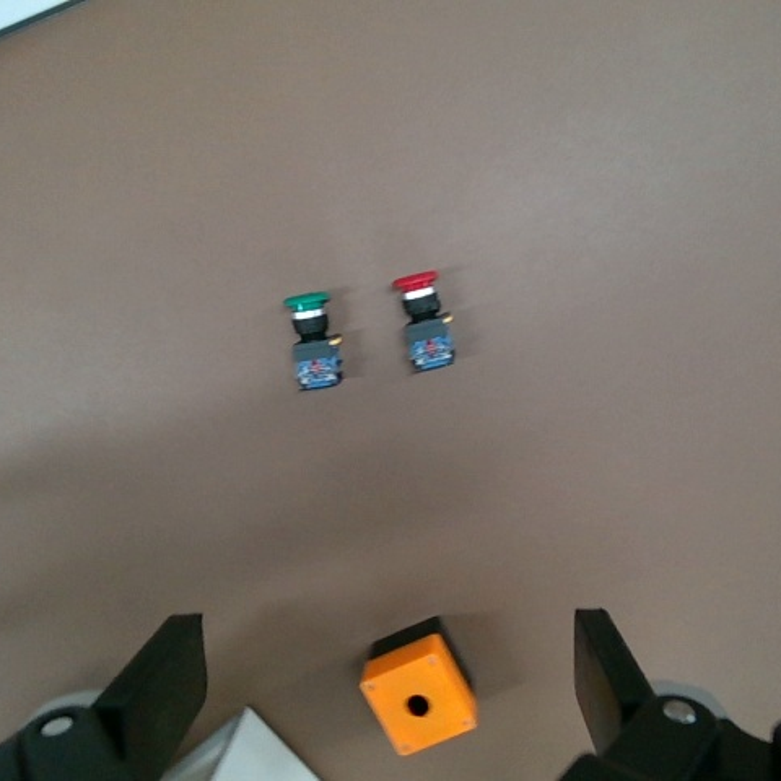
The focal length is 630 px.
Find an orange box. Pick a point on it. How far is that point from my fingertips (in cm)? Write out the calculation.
Where the fingertips would meet: pixel (390, 622), depth ≈ 16.4 cm
Orange box: pixel (415, 684), depth ≈ 53.3 cm
Forward = object depth - fingertip depth = 53.3 - 16.4 = 36.9 cm
Right of the fingertips ≈ -0.3 cm
Down from the fingertips ≈ 18.8 cm
Distance = √(forward² + right² + down²) = √(36.9² + (-0.3)² + 18.8²) = 41.4 cm
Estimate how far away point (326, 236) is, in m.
0.53
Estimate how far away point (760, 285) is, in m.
0.52
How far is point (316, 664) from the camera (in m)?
0.60
